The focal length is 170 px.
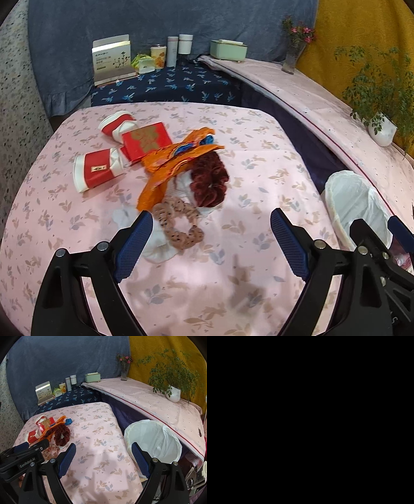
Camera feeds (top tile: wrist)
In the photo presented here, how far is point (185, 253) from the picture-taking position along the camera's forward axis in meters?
0.203

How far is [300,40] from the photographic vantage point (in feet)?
2.423

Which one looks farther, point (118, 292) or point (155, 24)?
point (155, 24)

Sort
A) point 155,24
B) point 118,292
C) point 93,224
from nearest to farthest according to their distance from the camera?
point 118,292, point 93,224, point 155,24

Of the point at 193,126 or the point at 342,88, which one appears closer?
the point at 193,126

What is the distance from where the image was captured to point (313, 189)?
0.975 ft

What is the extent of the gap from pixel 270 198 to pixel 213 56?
3.114 feet

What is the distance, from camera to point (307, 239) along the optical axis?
7.4 centimetres

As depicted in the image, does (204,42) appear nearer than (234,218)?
No

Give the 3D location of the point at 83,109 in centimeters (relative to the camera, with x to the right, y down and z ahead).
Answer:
(-41.5, -19.0, 42.8)

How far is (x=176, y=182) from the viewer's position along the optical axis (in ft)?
0.847

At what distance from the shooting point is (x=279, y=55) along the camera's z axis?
3.320ft

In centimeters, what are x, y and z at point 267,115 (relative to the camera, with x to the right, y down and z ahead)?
(19.6, -17.2, 50.2)

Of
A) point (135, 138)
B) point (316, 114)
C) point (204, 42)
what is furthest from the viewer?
point (204, 42)

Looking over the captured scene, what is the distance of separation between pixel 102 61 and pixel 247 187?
90.2 centimetres

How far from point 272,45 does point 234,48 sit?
44.8cm

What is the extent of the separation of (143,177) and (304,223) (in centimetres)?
29.3

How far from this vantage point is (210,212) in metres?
0.248

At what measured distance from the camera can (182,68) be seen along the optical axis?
2.710ft

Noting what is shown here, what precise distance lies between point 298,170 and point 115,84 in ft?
2.576

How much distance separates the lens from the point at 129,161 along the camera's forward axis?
29.6 cm

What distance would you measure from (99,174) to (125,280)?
16.0 centimetres

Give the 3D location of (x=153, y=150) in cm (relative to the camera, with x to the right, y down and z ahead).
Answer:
(-9.6, -3.1, 29.3)
